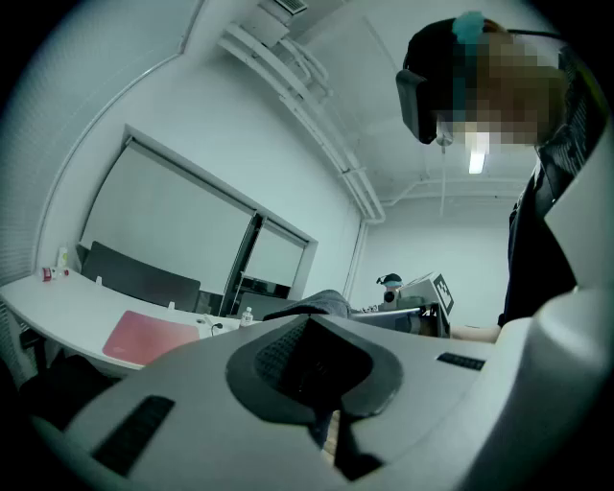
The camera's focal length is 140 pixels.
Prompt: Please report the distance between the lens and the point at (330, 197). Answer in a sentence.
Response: The point at (330, 197) has a depth from the camera of 1.89 m.

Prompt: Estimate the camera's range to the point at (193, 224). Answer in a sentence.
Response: From the lens, the point at (193, 224) is about 0.90 m away.

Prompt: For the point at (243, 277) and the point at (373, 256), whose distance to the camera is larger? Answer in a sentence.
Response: Seen from the camera, of the point at (243, 277) and the point at (373, 256) the further one is the point at (373, 256).

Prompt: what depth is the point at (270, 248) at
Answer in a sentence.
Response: The camera sees the point at (270, 248) at a depth of 1.47 m.

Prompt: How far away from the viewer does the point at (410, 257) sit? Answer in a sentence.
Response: The distance between the lens and the point at (410, 257) is 1.98 m.

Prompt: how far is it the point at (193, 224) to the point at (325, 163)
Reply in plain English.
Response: Straight-line distance, the point at (193, 224) to the point at (325, 163): 1.73 m.

